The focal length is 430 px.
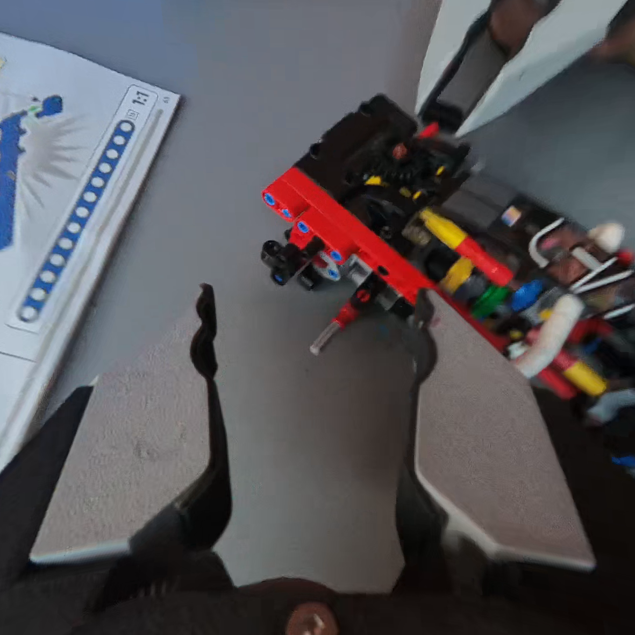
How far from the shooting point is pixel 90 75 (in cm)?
20.8

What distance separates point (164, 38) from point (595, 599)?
0.901 ft

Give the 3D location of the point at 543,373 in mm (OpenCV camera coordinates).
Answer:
(81, 20, 154)

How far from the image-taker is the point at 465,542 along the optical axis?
2.51 inches

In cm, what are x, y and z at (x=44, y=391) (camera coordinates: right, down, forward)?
(-10.1, 2.8, 16.0)

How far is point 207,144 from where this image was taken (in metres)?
0.212

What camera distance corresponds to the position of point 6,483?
0.070 metres

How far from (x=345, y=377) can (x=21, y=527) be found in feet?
0.448

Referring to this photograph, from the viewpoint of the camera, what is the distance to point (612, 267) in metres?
0.165

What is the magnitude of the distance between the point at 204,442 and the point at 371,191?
117mm

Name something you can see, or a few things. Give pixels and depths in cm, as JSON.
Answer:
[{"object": "grey shaft", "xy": [323, 341], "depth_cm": 18.7}, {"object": "grey table", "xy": [247, 36], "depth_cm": 24.0}]

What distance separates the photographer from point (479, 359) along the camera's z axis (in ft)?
0.322

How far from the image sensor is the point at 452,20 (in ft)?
0.584

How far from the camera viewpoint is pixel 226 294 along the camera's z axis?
0.621 ft

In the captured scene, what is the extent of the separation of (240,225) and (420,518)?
6.32 inches
